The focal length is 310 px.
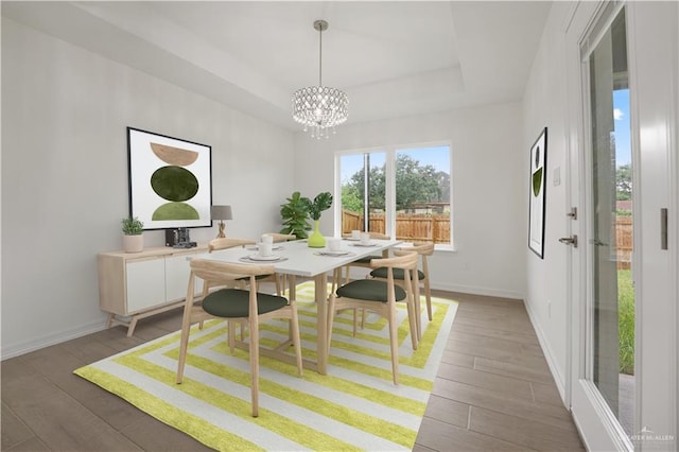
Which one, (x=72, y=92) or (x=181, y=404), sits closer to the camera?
(x=181, y=404)

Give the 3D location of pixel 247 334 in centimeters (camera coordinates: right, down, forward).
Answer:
(-82, 97, 275)

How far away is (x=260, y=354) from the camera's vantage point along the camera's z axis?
225 centimetres

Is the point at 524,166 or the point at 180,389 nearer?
the point at 180,389

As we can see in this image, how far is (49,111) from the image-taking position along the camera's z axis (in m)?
2.55

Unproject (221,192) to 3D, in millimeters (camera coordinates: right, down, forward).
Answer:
(-1588, -449, 4141)

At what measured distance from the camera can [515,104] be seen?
3957 millimetres

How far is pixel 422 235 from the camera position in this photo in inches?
183

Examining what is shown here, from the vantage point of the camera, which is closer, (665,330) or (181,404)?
(665,330)

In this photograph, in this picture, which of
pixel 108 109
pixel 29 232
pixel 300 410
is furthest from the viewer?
pixel 108 109

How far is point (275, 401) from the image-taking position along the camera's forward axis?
5.73 ft

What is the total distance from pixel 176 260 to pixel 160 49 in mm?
1956

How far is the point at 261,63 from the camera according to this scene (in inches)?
142

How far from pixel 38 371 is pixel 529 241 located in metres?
4.35

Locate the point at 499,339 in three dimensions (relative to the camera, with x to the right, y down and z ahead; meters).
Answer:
(1.37, 0.97, 2.65)

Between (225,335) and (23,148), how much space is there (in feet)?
7.10

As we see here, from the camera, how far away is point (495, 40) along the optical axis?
103 inches

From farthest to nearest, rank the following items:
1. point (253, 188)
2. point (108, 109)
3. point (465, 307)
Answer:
point (253, 188) → point (465, 307) → point (108, 109)

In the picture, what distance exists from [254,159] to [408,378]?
3.77 meters

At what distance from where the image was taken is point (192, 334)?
2709 mm

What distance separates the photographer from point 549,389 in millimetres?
1871

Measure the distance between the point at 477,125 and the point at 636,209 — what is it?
355cm

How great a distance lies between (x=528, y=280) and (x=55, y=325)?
464cm
